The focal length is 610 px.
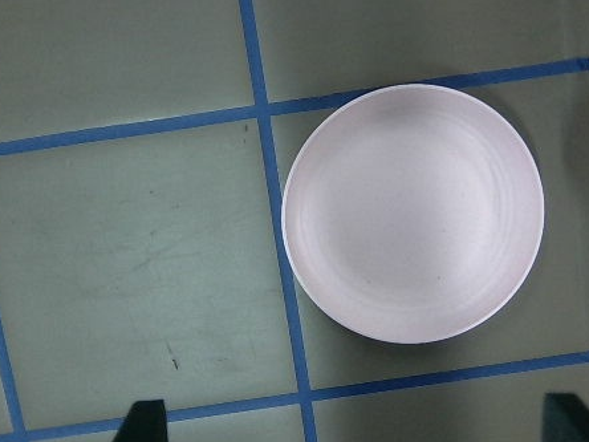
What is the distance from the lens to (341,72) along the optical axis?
1.542 ft

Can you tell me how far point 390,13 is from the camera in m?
0.461

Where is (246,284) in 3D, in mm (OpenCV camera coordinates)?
(-39, 52, 505)

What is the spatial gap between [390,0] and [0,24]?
0.976ft

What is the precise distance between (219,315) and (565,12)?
363mm

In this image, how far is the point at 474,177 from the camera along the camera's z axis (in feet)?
1.581

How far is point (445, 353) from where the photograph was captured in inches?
20.34

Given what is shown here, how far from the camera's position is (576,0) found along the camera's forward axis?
1.501 feet

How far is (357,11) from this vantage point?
46.0cm

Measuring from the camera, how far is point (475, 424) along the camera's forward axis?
0.530 metres

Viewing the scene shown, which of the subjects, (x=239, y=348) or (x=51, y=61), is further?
(x=239, y=348)

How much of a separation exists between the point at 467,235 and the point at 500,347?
10.2 cm

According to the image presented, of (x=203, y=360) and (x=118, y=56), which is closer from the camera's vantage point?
(x=118, y=56)

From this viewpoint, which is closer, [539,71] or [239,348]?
[539,71]

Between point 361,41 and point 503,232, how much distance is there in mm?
187

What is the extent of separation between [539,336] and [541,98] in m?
0.196

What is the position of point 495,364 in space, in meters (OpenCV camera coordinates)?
(0.168, 0.120, 0.519)

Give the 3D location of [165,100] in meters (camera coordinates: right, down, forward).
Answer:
(-0.101, -0.094, 0.475)

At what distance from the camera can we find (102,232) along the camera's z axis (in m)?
0.496

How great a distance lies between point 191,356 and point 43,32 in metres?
0.282

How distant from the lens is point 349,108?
17.72 inches
